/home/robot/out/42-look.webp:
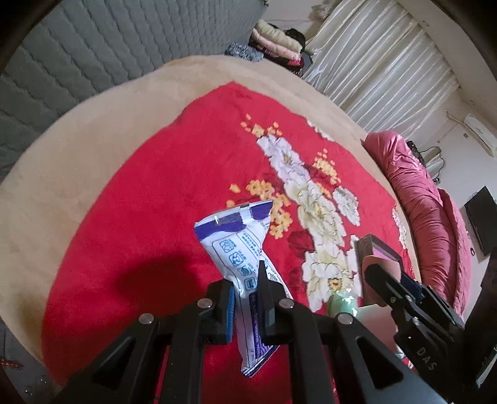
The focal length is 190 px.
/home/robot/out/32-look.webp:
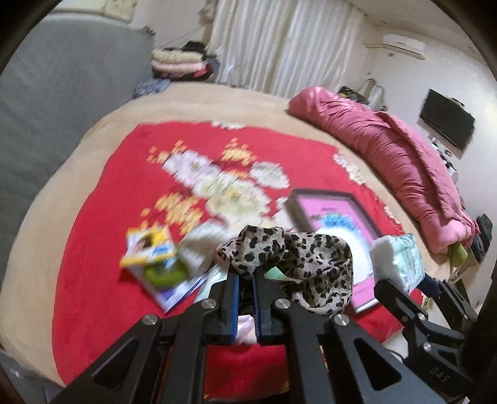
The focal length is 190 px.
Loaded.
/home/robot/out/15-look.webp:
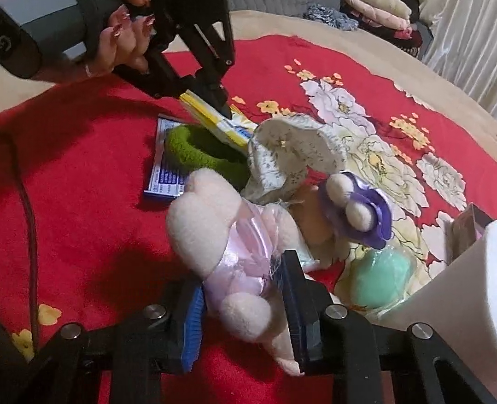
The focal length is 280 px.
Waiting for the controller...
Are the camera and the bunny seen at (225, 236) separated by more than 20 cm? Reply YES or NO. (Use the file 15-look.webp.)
NO
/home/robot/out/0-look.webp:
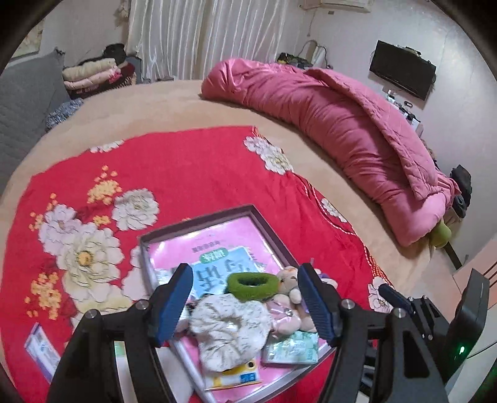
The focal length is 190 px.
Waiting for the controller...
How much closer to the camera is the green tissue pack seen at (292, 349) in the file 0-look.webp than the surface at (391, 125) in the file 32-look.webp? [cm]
51.5
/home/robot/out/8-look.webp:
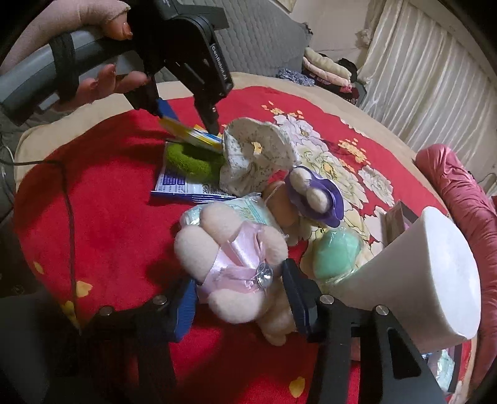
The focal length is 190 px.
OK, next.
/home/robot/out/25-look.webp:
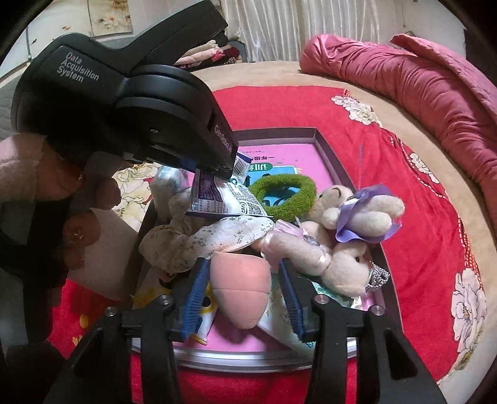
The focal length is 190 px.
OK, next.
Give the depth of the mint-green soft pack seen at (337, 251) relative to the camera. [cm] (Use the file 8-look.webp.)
14.2
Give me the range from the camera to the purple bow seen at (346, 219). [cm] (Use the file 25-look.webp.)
12.2
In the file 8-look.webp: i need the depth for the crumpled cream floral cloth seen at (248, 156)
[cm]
15.5
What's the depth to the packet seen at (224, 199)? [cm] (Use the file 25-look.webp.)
14.9
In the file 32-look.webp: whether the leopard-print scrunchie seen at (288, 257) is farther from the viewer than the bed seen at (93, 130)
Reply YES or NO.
NO
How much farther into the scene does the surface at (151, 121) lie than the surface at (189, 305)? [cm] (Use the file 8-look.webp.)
15.6
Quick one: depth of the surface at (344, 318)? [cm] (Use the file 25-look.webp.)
6.3
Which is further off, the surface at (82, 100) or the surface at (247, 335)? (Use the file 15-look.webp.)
surface at (82, 100)
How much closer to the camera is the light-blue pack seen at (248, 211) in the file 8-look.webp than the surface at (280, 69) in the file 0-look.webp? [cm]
68.2
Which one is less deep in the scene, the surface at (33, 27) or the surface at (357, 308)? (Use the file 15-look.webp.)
surface at (33, 27)
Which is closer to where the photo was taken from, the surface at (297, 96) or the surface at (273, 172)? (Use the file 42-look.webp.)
surface at (273, 172)
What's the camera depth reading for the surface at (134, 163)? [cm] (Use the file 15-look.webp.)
20.6
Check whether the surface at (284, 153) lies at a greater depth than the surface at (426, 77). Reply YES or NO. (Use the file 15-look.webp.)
NO
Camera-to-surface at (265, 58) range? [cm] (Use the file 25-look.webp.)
196.9
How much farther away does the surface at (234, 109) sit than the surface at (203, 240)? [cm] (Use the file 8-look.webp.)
24.6
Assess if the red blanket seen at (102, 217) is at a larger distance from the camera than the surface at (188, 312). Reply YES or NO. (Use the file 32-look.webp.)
YES
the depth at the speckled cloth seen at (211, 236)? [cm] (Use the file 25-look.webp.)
12.7
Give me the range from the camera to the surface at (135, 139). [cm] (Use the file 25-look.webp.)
6.9
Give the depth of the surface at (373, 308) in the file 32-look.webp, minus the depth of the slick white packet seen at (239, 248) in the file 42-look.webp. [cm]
17.2
